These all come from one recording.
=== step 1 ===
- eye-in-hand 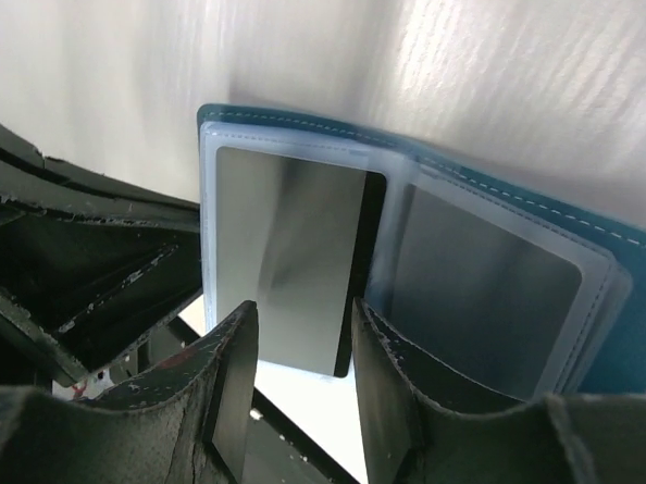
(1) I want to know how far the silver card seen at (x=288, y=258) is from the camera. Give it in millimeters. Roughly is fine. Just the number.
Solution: 148
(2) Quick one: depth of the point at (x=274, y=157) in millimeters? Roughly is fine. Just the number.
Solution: 132
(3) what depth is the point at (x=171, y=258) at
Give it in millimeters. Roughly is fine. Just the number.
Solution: 156
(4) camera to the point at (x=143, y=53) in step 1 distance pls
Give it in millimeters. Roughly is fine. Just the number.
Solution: 193
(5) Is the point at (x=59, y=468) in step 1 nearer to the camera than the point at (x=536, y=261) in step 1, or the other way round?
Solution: point at (x=59, y=468) in step 1
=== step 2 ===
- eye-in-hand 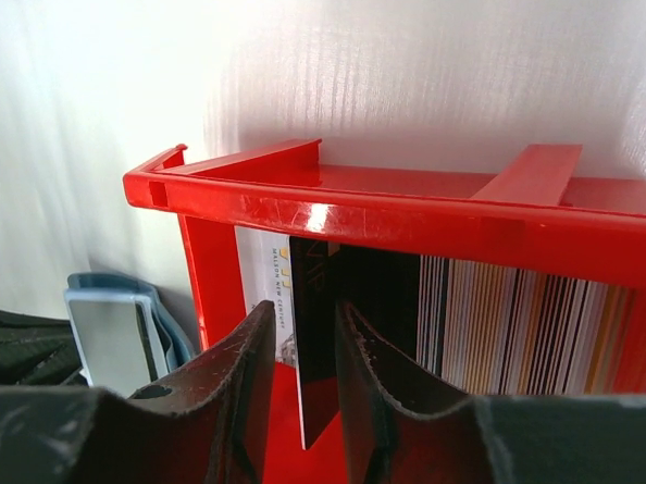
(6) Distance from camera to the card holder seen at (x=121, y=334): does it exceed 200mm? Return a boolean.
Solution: True
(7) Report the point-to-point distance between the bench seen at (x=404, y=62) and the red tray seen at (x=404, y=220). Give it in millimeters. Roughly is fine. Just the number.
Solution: 89
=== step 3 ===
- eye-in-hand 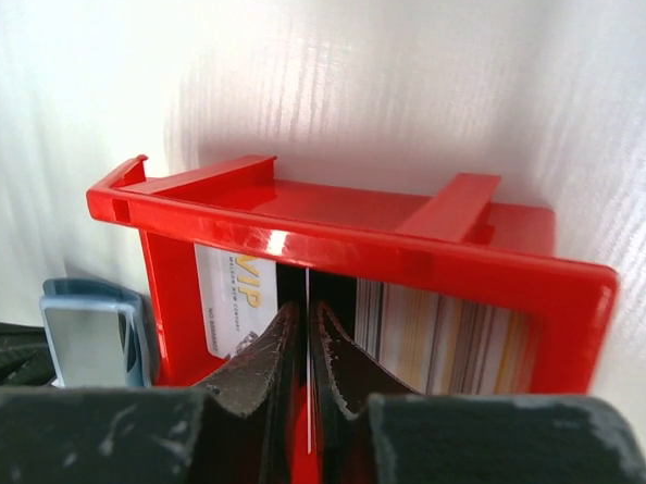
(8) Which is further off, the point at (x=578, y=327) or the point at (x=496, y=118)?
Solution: point at (x=496, y=118)
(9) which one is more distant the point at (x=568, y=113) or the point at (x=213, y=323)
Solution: point at (x=213, y=323)
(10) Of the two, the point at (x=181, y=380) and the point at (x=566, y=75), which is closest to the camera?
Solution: point at (x=566, y=75)
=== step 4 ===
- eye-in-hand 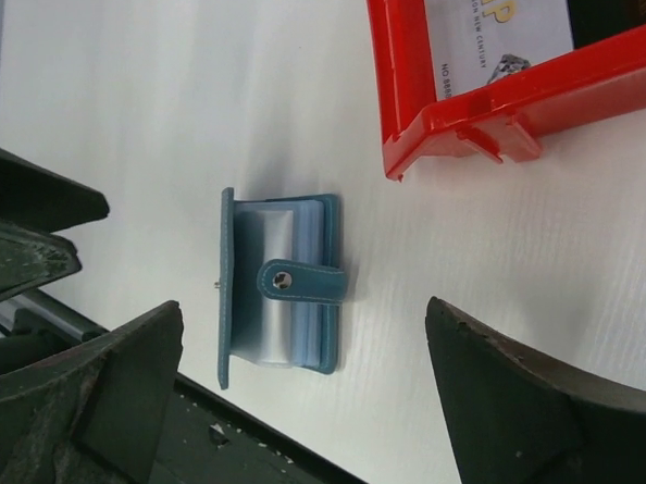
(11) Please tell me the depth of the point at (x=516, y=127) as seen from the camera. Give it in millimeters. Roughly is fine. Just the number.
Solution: 138
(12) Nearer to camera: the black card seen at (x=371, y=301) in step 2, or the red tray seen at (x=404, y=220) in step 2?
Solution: red tray
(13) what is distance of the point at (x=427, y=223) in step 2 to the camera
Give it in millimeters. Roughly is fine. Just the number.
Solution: 78
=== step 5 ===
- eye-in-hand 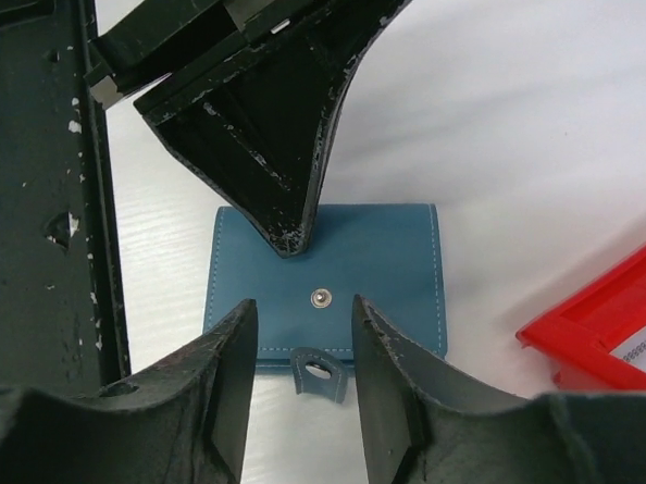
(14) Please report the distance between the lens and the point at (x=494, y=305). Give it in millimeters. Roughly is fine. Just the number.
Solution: 195
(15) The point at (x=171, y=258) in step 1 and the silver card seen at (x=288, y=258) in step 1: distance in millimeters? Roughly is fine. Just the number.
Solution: 45
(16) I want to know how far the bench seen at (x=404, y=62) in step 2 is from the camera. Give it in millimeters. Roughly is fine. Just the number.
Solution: 148
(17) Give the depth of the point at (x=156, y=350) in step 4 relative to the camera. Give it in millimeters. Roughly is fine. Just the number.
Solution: 120
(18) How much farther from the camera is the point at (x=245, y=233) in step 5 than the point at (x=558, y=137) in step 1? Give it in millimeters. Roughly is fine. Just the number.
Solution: 94
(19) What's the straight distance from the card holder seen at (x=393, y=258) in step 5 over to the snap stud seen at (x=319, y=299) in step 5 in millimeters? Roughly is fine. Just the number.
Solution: 38
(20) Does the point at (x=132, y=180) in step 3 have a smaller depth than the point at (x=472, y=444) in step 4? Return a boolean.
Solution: False
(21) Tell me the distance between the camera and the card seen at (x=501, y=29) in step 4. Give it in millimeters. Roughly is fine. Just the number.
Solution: 178
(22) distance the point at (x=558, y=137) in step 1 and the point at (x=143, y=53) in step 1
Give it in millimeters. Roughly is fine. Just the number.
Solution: 176
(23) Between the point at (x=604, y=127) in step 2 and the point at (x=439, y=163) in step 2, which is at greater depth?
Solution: point at (x=439, y=163) in step 2
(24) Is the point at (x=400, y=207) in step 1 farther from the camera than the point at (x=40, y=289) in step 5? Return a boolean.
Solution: False
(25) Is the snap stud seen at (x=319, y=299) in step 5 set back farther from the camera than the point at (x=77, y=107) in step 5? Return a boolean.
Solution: False
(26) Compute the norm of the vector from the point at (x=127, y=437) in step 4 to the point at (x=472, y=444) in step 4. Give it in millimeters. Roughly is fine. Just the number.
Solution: 87
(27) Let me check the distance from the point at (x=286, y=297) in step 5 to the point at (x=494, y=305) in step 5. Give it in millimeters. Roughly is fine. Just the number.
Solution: 95
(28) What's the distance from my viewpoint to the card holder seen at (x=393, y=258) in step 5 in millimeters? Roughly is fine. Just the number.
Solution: 190
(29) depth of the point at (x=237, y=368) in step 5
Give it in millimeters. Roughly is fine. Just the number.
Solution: 107
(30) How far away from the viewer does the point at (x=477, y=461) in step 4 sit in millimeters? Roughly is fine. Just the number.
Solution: 106
